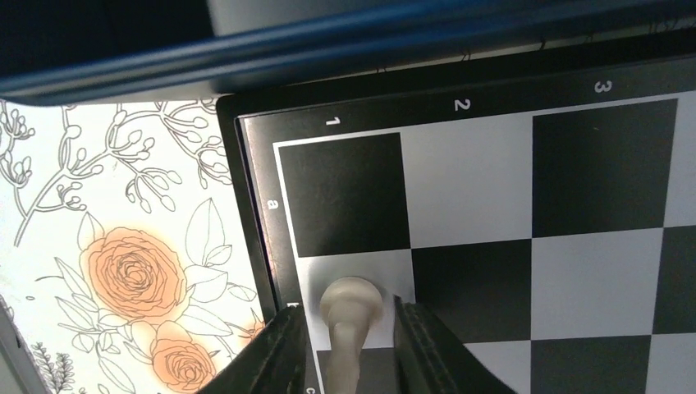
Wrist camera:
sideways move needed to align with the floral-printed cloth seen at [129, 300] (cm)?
8.6 centimetres left
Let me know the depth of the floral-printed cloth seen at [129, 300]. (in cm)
13.1 centimetres
